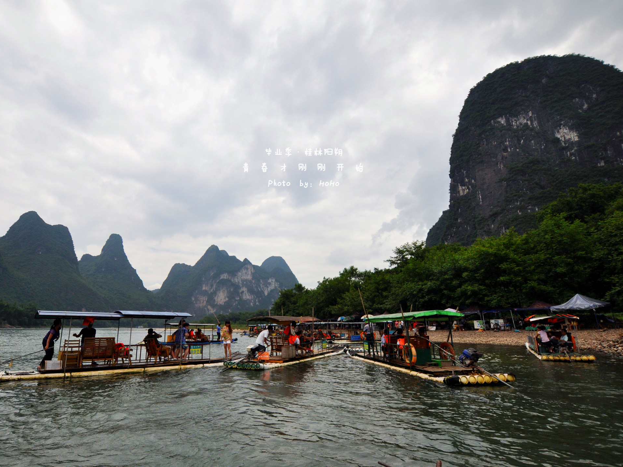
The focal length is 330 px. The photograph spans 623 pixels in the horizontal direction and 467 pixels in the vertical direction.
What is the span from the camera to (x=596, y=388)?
36.3 ft

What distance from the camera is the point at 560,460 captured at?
5.81m

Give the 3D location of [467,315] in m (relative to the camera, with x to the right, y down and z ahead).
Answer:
(20.80, 11.05, 44.47)

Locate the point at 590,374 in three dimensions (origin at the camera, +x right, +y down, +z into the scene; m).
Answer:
(11.13, 5.66, 13.44)

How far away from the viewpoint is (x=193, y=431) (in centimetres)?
744

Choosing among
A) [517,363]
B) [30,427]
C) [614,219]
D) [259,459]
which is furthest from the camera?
[614,219]

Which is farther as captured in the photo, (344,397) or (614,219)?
(614,219)

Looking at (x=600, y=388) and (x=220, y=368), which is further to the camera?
(x=220, y=368)

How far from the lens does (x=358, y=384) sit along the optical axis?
12993 millimetres

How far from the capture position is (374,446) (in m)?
6.56

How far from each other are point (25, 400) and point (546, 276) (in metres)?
44.3

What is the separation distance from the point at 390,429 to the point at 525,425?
3.06m

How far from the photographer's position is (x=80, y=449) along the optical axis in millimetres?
6379

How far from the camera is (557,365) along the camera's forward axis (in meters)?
16.0

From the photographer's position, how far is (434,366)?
14653 millimetres

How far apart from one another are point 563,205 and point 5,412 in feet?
276

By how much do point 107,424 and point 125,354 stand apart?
346 inches

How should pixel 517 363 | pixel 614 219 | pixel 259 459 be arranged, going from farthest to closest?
pixel 614 219 → pixel 517 363 → pixel 259 459

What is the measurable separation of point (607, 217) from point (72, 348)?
2621 inches

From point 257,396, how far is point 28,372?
33.4ft

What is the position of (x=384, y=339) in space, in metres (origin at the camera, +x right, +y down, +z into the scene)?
(4.03, 5.93, 18.38)

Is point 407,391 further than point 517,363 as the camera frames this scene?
No

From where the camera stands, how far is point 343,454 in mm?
6156
